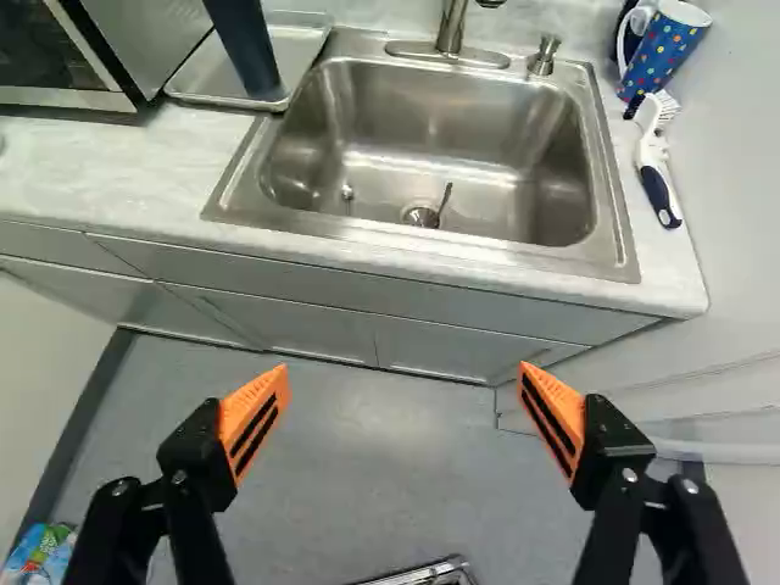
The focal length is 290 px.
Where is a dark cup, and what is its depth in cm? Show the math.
Position in the image: (245, 46)
Opposite edges: (228, 54), (270, 42)
Span in the image = √((270 − 228)² + (54 − 42)²) = 44 px
Real span ≈ 6.6 cm
Distance from the camera = focal length × real span / span in the image = 290 × 6.6 / 44 = 43.5 cm
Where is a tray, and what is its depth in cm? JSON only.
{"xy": [295, 51], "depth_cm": 54.2}
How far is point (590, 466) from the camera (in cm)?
11.2
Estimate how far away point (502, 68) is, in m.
0.548
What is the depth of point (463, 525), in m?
0.895
